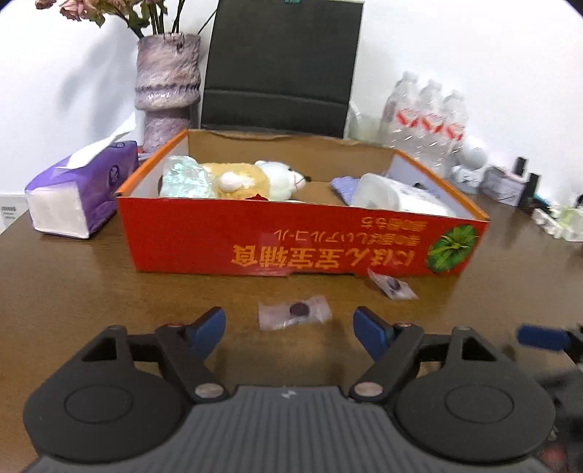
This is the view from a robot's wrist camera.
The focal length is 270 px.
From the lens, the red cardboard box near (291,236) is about 19.7 cm away.
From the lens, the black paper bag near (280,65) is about 38.4 cm away.
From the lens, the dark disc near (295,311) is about 19.4 cm away.
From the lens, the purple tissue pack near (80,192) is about 19.9 cm away.
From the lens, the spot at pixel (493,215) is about 44.3 cm away.
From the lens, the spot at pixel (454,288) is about 23.4 cm away.
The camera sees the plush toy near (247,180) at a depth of 24.4 cm.
